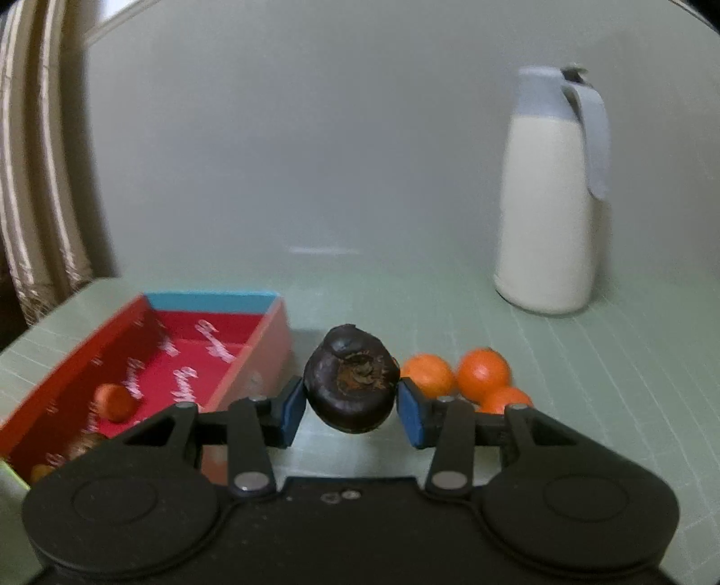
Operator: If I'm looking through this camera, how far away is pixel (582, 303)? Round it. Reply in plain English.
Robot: The z-distance from the camera to pixel (582, 303) is 31 cm.
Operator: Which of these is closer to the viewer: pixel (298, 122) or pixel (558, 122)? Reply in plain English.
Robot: Depth-wise, of pixel (298, 122) and pixel (558, 122), the nearer is pixel (558, 122).
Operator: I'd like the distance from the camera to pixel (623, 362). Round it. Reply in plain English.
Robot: Relative to the camera, pixel (623, 362) sits at a depth of 24 cm.
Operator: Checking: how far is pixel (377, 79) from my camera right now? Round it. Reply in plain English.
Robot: Pixel (377, 79) sits 36 cm from the camera.
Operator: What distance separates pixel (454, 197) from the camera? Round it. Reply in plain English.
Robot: The distance between the lens and pixel (454, 197) is 42 cm.
